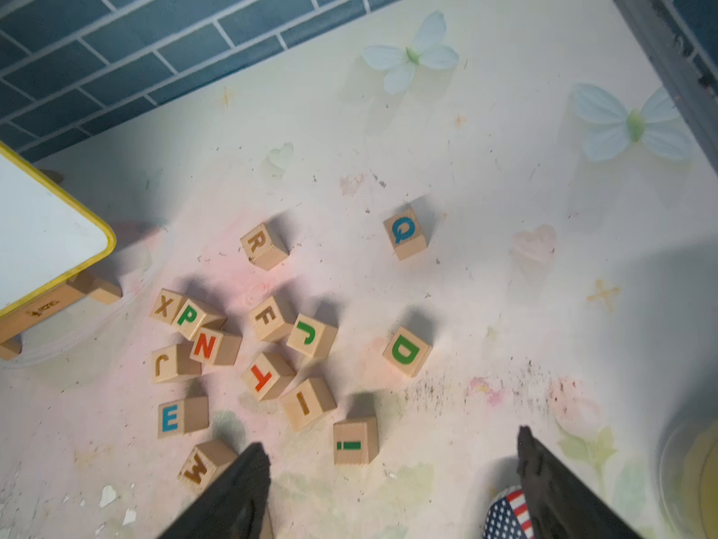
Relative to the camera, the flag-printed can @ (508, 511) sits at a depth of 19.3cm.
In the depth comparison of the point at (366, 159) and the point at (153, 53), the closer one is the point at (366, 159).
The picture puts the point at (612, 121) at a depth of 27.2cm.
